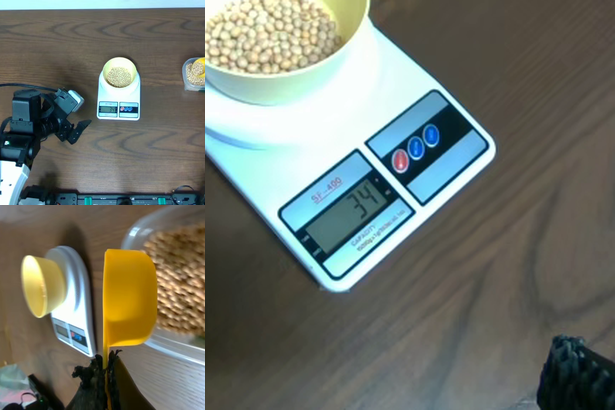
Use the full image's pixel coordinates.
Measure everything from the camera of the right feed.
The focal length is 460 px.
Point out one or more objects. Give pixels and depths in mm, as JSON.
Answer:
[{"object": "display", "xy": [350, 211], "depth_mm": 277}, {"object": "bowl", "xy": [266, 84], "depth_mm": 238}]

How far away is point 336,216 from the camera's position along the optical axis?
10.77 inches

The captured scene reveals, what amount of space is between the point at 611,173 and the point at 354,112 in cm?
18.5

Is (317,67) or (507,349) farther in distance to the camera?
(507,349)

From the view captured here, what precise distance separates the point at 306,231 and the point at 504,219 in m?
0.132

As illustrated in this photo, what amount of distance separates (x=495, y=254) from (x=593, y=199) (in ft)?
0.275

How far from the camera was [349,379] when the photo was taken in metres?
0.256

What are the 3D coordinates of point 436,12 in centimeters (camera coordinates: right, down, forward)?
(2.0, -15.5, 38.1)

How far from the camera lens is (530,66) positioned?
37.5 centimetres

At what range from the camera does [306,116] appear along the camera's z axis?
0.277 m

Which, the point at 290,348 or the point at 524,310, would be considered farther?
the point at 524,310

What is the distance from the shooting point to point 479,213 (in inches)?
12.41

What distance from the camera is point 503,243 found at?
31.0 centimetres

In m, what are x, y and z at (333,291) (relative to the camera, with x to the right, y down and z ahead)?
(-0.044, 0.050, 0.261)

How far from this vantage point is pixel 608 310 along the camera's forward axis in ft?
1.007

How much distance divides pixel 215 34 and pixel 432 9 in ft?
0.607

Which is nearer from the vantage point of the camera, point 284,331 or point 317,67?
point 317,67

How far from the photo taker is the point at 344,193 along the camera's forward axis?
0.280 meters
